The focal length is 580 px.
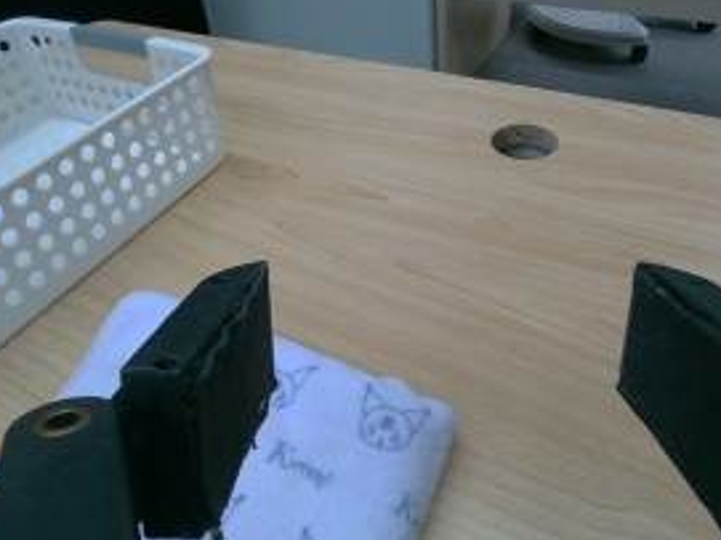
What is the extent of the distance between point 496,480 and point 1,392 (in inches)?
9.74

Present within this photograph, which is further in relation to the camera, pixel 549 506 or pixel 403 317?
pixel 403 317

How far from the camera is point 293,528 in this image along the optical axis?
8.19 inches

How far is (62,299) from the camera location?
0.348 metres

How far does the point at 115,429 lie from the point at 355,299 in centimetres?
25.9

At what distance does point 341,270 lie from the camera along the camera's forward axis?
34.1cm

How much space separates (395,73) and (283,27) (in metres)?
1.174

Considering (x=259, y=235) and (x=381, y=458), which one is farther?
(x=259, y=235)

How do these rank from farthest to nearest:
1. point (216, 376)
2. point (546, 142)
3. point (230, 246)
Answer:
1. point (546, 142)
2. point (230, 246)
3. point (216, 376)

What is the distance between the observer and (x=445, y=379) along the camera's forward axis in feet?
0.911

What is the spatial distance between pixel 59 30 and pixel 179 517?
482 millimetres

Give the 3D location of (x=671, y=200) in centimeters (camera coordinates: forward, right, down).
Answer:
(35.5, 19.9, -4.4)

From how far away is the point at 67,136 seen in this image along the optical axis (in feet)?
1.607

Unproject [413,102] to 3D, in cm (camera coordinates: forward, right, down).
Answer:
(48.2, 4.5, -14.1)

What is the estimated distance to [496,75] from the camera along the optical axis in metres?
1.721

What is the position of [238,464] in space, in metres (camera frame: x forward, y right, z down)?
(0.083, -0.017, 0.027)

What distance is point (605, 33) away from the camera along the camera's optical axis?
1672 millimetres

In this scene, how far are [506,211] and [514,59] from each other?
5.258 feet

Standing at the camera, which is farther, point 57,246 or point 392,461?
point 57,246

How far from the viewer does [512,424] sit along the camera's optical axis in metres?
0.256

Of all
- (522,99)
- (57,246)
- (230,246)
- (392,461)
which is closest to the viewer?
(392,461)

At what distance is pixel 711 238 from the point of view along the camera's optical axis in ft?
1.075

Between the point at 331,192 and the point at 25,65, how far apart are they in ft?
0.953
